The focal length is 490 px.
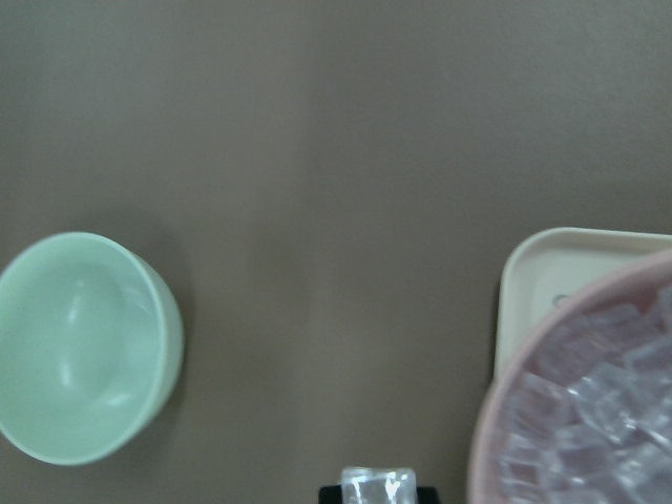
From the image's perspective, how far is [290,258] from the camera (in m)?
0.32

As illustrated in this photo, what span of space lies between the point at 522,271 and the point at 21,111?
402mm

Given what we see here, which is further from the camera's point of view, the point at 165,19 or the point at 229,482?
the point at 165,19

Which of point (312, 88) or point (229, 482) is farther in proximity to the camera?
point (312, 88)

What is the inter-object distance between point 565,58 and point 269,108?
0.624 ft

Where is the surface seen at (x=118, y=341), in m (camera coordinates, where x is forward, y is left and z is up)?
(0.331, 0.150, -0.062)

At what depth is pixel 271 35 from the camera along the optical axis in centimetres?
34.4

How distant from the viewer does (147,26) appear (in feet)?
1.22

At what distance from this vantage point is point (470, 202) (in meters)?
0.29

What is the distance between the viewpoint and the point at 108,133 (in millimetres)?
369

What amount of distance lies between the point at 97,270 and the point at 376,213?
0.636 feet

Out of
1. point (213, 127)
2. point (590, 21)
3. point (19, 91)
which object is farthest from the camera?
point (19, 91)

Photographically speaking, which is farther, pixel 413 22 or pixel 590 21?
pixel 413 22

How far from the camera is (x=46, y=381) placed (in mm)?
321

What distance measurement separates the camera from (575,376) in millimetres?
212

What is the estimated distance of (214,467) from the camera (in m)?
0.31

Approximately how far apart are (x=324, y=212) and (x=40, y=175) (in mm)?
237

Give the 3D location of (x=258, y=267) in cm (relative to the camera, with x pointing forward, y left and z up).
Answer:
(32.3, 5.2, -1.1)

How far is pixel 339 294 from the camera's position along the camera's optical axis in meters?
0.31

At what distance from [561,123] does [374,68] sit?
0.399 ft

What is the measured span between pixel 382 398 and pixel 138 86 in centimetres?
28.8

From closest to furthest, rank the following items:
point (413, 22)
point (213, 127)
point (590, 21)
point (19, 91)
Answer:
point (590, 21), point (413, 22), point (213, 127), point (19, 91)

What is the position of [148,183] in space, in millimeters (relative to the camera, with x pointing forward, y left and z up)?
(353, 137, 49)
